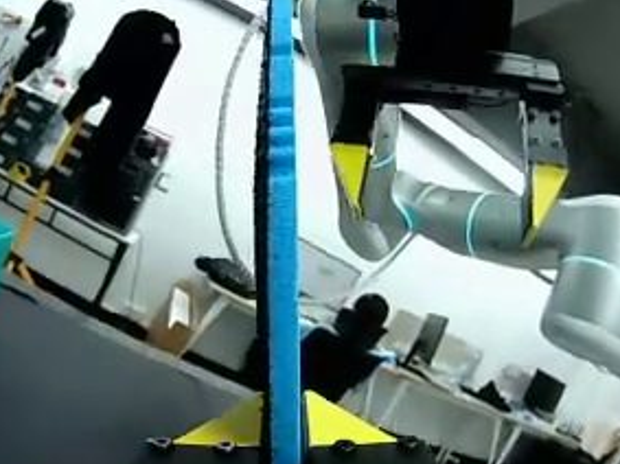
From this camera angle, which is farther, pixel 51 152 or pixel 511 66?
pixel 51 152

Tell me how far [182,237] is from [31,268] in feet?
3.82

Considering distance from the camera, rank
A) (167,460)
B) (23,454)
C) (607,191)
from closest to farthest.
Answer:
(167,460) < (23,454) < (607,191)

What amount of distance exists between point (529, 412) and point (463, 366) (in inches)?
37.19

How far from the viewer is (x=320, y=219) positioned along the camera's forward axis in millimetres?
3387

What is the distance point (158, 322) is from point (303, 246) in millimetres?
1143

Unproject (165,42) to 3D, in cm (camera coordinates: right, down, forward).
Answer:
(-70.7, -93.4, 206.7)

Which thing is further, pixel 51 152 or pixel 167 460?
pixel 51 152

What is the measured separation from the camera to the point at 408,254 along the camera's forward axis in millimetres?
3660

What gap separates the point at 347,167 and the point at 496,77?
4.24 inches

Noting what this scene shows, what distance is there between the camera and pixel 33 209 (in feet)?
6.50

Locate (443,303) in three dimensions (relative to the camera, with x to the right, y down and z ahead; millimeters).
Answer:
(1137, 607, 3796)

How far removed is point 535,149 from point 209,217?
3071mm

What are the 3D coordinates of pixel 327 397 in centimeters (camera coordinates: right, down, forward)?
(10.3, 92.1, 246.6)

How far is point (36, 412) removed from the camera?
470 mm

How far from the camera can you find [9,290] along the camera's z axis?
0.77 meters

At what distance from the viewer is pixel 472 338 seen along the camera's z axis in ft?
12.86

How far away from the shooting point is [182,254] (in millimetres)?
3142

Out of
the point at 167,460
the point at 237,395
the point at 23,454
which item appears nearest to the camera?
the point at 167,460

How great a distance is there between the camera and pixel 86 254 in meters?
3.02

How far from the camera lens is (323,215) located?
339.4 cm

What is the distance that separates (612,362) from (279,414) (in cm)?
51.3
